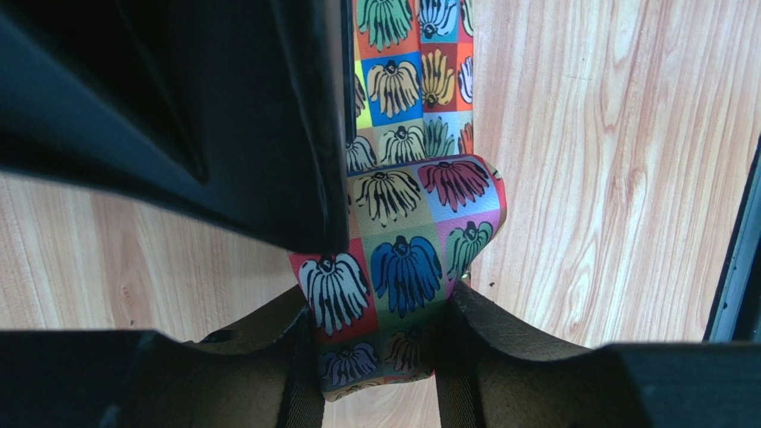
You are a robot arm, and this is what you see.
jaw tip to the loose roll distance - 2.0 in
